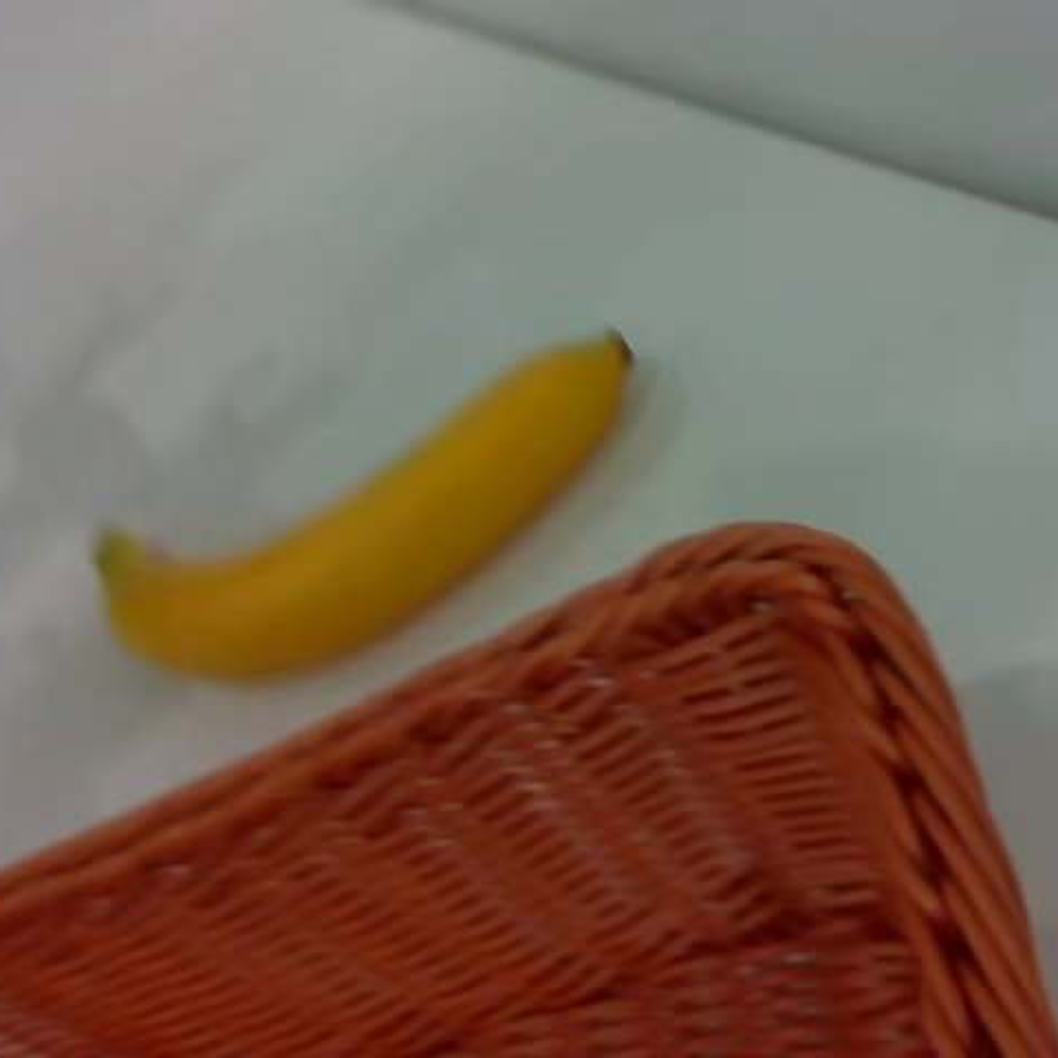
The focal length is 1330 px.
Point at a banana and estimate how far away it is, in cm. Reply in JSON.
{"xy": [364, 532], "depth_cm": 38.6}
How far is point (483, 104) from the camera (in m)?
0.53
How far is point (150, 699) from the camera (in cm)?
42.1
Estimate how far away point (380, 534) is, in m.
0.39
